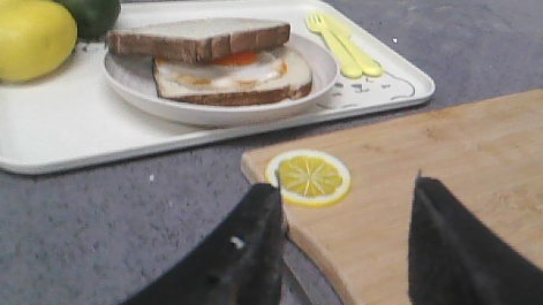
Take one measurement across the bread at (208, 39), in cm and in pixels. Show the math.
Real size ≈ 14.9 cm
Edges: (109, 48), (288, 33)
Size in pixels = √((288 − 109)² + (48 − 33)²) = 180 px
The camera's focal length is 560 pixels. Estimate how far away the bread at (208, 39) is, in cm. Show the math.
Distance = focal length × real size ÷ size in pixels = 560 × 14.9 ÷ 180 = 46.4 cm
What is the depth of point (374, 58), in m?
0.61
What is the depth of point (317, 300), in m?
0.31
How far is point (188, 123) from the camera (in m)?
0.45
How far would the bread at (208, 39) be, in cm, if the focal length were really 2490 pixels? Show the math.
Distance = focal length × real size ÷ size in pixels = 2490 × 14.9 ÷ 180 = 206.1 cm
